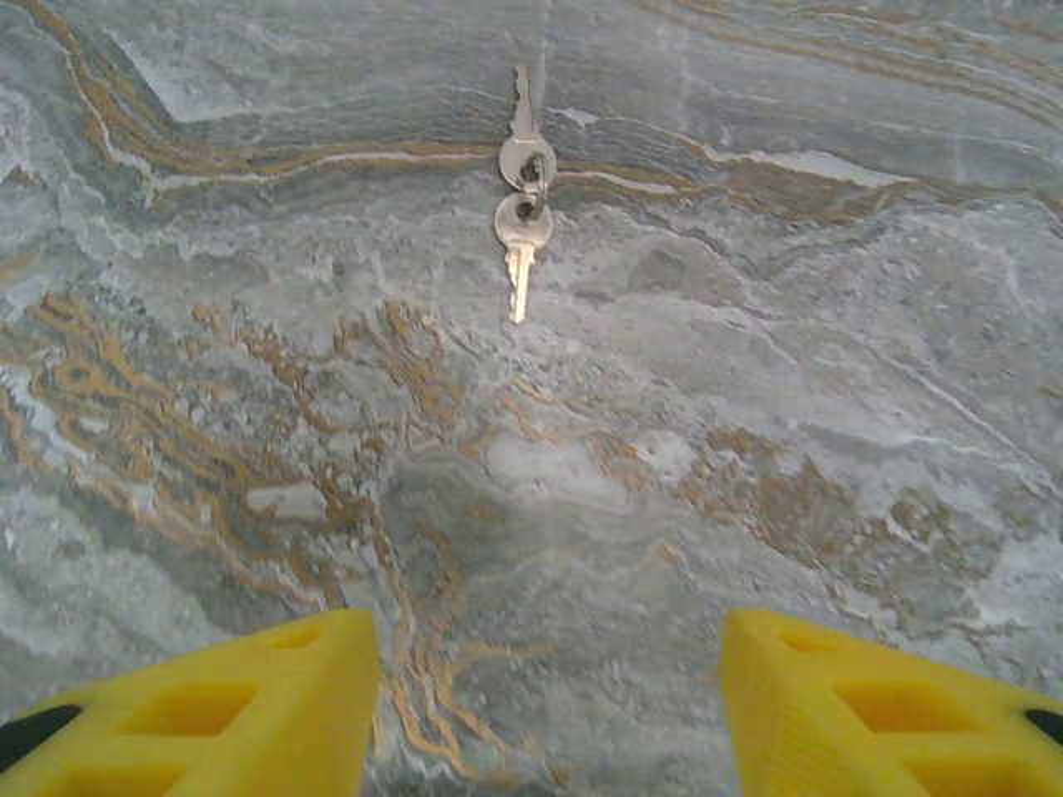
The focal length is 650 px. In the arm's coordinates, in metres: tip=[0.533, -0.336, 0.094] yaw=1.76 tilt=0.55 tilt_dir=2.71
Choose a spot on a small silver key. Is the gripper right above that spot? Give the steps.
Small silver key: pixel (525, 156)
Spot straight below the gripper: (455, 545)
Error right in the picture ≈ 0.016 m
Error up in the picture ≈ 0.093 m
Picture right, in the arm's axes = (cos(yaw), sin(yaw)) = (cos(1.76), sin(1.76)) = (-0.188, 0.982)
Picture up, in the arm's axes = (-sin(yaw), cos(yaw)) = (-0.982, -0.188)
Move = error right × picture right + error up × picture up = 0.016 × (-0.188, 0.982) + 0.093 × (-0.982, -0.188) = (-0.094, -0.002) m
New position = tip + move = (0.533, -0.336) + (-0.094, -0.002) = (0.439, -0.338) m
Length of the move = √((-0.094)² + (-0.002)²) = 0.094 m
Lined up (within 0.02 m)? 0.094 ≥ 0.02, so no
